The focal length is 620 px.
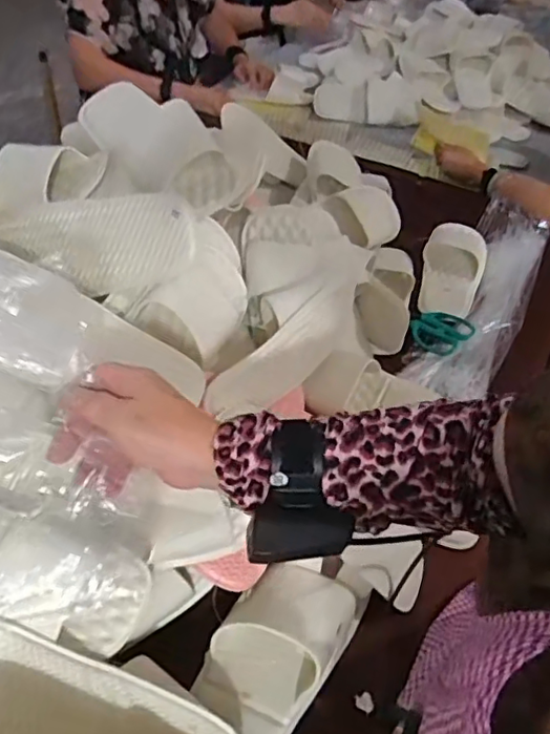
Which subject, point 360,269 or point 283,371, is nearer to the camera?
point 283,371

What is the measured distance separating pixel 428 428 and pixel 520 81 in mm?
1608

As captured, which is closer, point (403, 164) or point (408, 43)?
point (403, 164)

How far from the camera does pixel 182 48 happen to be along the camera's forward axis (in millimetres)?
1852

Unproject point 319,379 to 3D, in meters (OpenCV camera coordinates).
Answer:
(0.061, 0.016, 0.802)

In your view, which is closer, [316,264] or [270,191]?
[316,264]

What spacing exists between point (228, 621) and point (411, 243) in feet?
2.339

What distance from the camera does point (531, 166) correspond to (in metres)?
1.565

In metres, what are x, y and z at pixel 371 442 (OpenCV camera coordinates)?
(0.067, 0.051, 0.417)

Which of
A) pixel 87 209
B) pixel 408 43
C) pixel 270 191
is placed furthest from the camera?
pixel 408 43

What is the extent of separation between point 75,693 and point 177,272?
387mm

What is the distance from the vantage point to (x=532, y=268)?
3.252 ft

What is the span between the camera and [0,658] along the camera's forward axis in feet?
1.604

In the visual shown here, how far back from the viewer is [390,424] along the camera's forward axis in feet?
1.384

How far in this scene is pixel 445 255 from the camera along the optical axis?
38.99 inches

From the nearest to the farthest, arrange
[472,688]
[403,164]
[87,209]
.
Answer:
[472,688]
[87,209]
[403,164]

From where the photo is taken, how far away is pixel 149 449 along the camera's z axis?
42.5 cm

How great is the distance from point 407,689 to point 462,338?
0.504m

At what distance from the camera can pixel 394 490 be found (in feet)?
1.368

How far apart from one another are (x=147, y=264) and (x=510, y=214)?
72.1 cm

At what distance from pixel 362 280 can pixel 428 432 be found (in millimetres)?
455

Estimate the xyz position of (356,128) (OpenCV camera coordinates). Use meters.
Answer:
(0.213, -0.603, 1.574)

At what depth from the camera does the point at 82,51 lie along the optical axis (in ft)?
5.228
